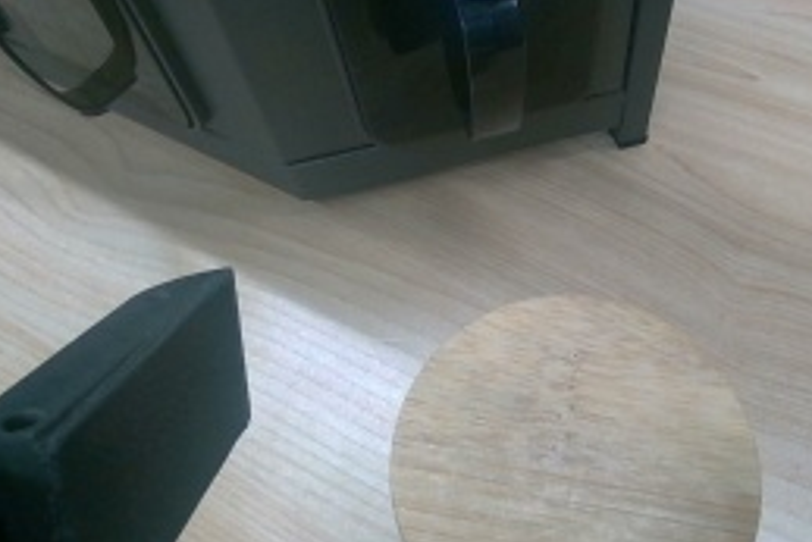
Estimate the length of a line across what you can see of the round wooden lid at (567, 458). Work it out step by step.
Real size ≈ 6.3 cm
Endpoints: (393, 458), (757, 458)
Size in pixels = 757 − 393 = 364 px
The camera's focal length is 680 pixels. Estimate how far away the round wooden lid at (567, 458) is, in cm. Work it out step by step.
Distance = focal length × real size ÷ size in pixels = 680 × 6.3 ÷ 364 = 11.8 cm
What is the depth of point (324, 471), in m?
0.199
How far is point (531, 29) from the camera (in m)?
0.199
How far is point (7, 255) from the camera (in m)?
0.244
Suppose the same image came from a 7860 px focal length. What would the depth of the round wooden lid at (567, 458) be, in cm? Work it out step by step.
Distance = focal length × real size ÷ size in pixels = 7860 × 6.3 ÷ 364 = 136.0 cm
